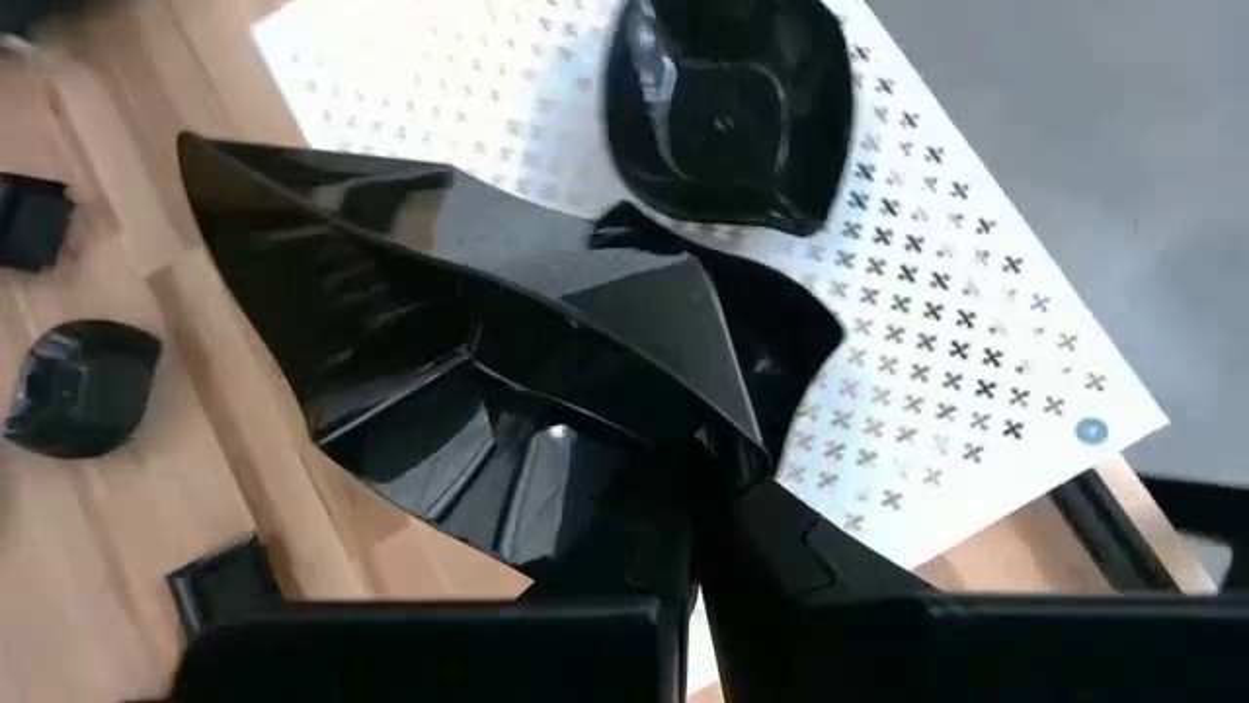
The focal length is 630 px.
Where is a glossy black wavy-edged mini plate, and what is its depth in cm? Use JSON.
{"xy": [726, 86], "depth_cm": 21.3}
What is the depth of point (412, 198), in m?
0.11
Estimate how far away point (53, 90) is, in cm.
44.0
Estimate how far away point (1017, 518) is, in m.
0.33
